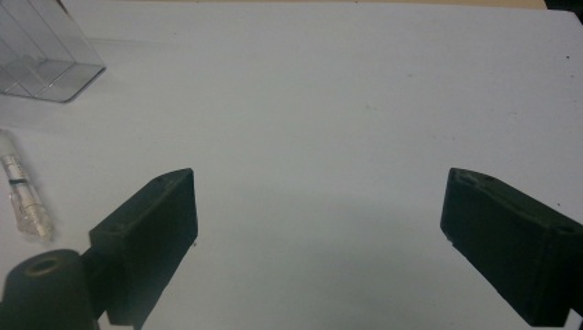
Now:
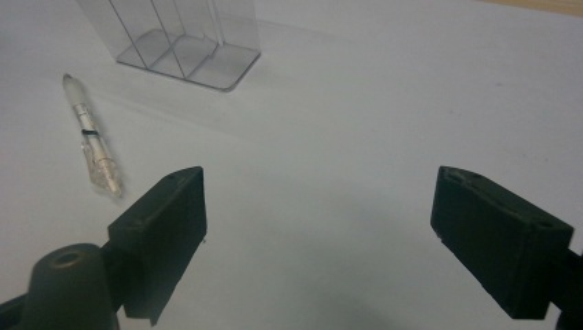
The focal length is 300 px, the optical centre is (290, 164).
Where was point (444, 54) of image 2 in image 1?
[361, 55]
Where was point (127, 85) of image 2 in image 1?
[59, 129]
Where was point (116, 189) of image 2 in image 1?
[44, 233]
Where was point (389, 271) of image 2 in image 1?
[315, 267]
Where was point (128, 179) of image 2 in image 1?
[60, 221]
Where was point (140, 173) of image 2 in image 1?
[72, 213]
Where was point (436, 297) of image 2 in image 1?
[359, 284]
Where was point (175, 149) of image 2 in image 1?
[106, 184]
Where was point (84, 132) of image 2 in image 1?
[12, 182]
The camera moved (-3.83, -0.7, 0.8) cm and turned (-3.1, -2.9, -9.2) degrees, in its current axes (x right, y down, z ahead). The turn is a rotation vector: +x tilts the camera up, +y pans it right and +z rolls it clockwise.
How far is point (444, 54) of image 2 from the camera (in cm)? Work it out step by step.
In image 1: (361, 55)
Lens distortion: small
With the camera's turn undone = (361, 55) rotated by (3.1, 2.9, 9.2) degrees = (397, 49)
Parallax in x = 397 − 444 = -47 px
Pixels from centre = 397 − 290 = 107 px
Depth = (focal length × move right − pixels from centre × move ahead) ÷ parallax = (300 × (-3.83) − 107 × 0.8) ÷ (-47) = (-1149 − 85.6) ÷ (-47) = -1234.6 ÷ (-47) = 26.3 cm
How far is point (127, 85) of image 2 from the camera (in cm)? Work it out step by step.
In image 1: (59, 129)
Lens distortion: small
With the camera's turn undone = (59, 129) rotated by (3.1, 2.9, 9.2) degrees = (89, 80)
Parallax in x = 89 − 127 = -38 px
Pixels from centre = 89 − 290 = -201 px
Depth = (focal length × move right − pixels from centre × move ahead) ÷ parallax = (300 × (-3.83) − (-201) × 0.8) ÷ (-38) = (-1149 − (-160.8)) ÷ (-38) = -988.2 ÷ (-38) = 26.0 cm
